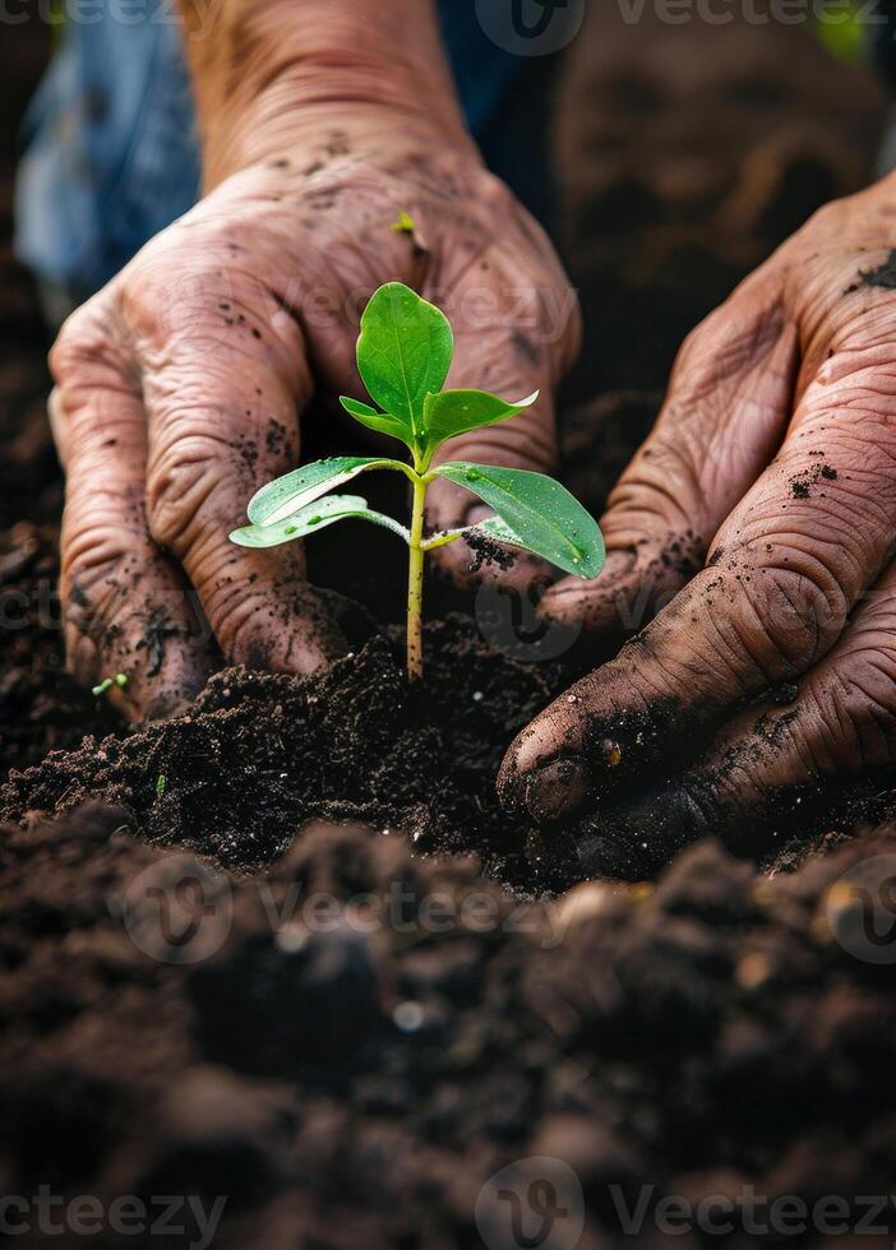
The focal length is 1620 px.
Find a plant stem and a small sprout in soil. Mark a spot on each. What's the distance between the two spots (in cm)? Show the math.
Plant stem: pixel (415, 583), depth ≈ 28.4 cm
Small sprout in soil: pixel (421, 427), depth ≈ 27.5 cm
Gap in the image plane ≈ 2.6 cm
Depth gap = 28.4 - 27.5 = 0.9 cm
Total distance = √(gap in the image plane² + depth gap²) = √(2.6² + 0.9²) = 2.8 cm
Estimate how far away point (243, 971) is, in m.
0.219
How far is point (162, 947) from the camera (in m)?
0.222
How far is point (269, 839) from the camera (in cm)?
27.2
